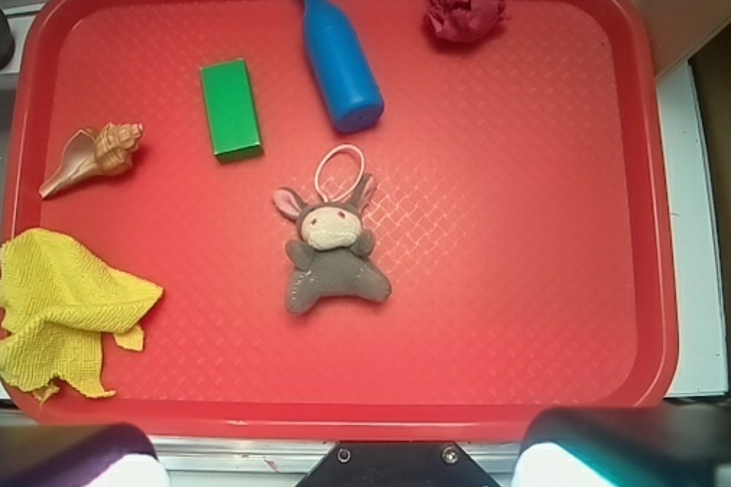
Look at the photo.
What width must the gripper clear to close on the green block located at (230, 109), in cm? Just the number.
3.0
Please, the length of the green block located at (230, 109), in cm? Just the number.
6.3
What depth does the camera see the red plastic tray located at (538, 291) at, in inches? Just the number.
11.8
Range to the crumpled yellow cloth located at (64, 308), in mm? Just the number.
276
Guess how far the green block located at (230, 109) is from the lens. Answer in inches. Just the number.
11.7
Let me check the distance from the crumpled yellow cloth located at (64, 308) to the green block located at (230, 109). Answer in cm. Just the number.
15.8
